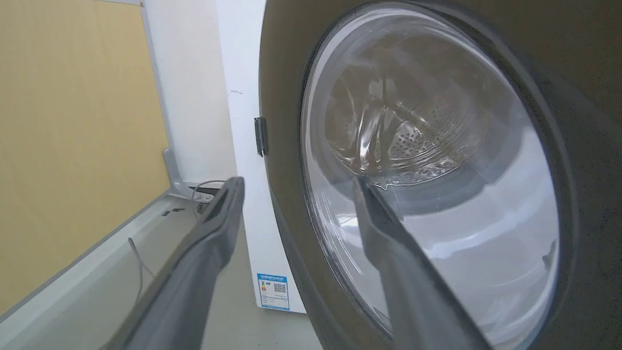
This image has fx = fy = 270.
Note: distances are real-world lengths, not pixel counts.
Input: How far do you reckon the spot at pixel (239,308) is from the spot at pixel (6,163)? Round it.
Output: 0.63 metres.
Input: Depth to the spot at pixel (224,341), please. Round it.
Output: 0.61 metres.
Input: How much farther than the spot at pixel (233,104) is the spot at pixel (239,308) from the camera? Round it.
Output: 0.25 metres.
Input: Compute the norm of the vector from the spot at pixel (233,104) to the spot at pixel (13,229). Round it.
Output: 0.64 metres.
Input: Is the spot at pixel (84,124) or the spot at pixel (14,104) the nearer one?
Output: The spot at pixel (14,104).
